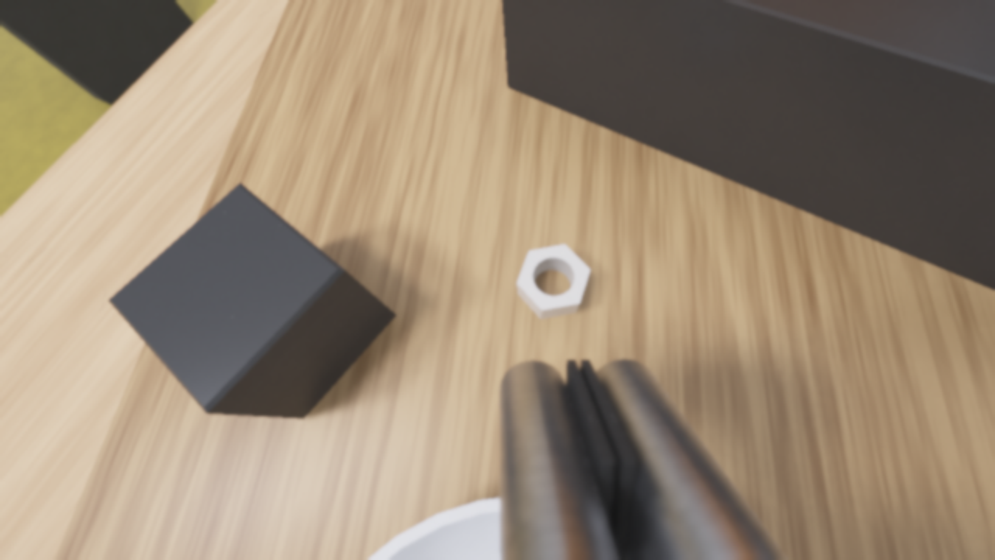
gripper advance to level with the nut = 9cm
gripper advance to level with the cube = 4cm
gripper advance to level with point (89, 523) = 5cm
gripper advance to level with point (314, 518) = 4cm
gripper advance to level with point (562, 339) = 8cm
